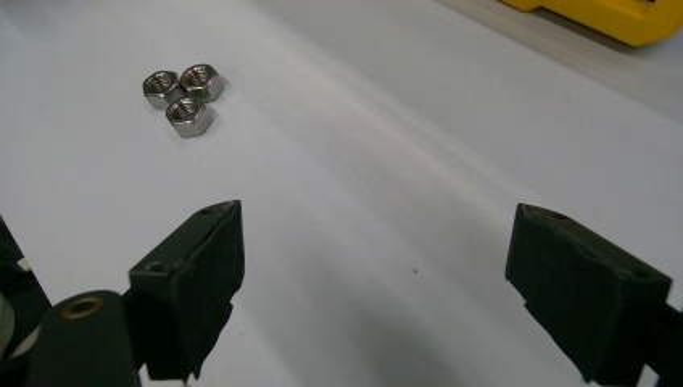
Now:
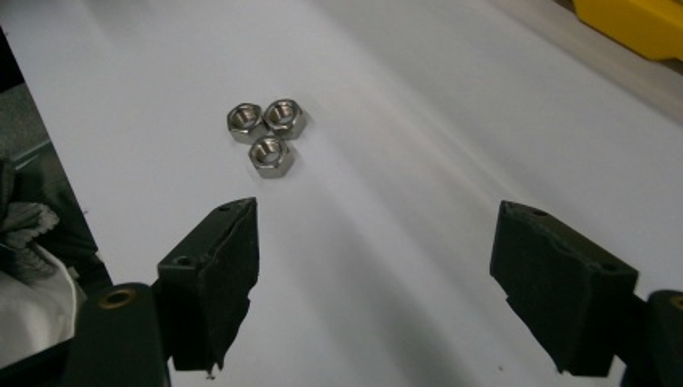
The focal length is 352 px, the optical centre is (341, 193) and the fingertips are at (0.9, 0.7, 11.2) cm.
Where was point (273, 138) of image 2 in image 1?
[189, 98]
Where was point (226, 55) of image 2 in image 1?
[143, 34]
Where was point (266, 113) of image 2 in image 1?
[182, 78]
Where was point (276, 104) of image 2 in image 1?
[191, 69]
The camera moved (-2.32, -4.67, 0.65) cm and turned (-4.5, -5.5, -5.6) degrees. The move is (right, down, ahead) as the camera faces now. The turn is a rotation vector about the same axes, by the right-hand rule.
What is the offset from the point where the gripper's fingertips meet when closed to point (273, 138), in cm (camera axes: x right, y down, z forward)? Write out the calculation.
In image 1: (189, 98)
Lens distortion: small
With the camera's turn undone = (189, 98) rotated by (4.5, 5.5, 5.6) degrees = (235, 59)
Disparity in y = 59 - 138 = -79 px
Pixels from centre = 59 - 193 = -134 px
Depth = (focal length * move down - pixels from centre * move ahead) / disparity = (352 * (-4.67) - (-134) * 0.65) / (-79) = (-1643.84 - (-87.1)) / (-79) = -1556.74 / (-79) = 19.7 cm
Right of the camera = (x - centre x) * depth / focal length = (273 - 341) * 19.7 / 352 = -3.8 cm
Down from the camera = (y - centre y) * depth / focal length = (138 - 193) * 19.7 / 352 = -3.1 cm
Offset = (right, down, depth) - fingertips = (-3.8, -3.1, 19.7) - (0.9, 0.7, 11.2) = (-4.7, -3.8, 8.5) cm
Is that point where the fingertips would close? no
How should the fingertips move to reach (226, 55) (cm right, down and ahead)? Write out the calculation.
In image 1: (143, 34)
Lens distortion: small
With the camera's turn undone = (143, 34) rotated by (4.5, 5.5, 5.6) degrees = (196, -9)
Disparity in y = -9 - 55 = -64 px
Pixels from centre = -9 - 193 = -202 px
Depth = (focal length * move down - pixels from centre * move ahead) / disparity = (352 * (-4.67) - (-202) * 0.65) / (-64) = (-1643.84 - (-131.3)) / (-64) = -1512.54 / (-64) = 23.6 cm
Right of the camera = (x - centre x) * depth / focal length = (226 - 341) * 23.6 / 352 = -7.7 cm
Down from the camera = (y - centre y) * depth / focal length = (55 - 193) * 23.6 / 352 = -9.3 cm
Offset = (right, down, depth) - fingertips = (-7.7, -9.3, 23.6) - (0.9, 0.7, 11.2) = (-8.6, -10.0, 12.4) cm
Is that point where the fingertips would close? no
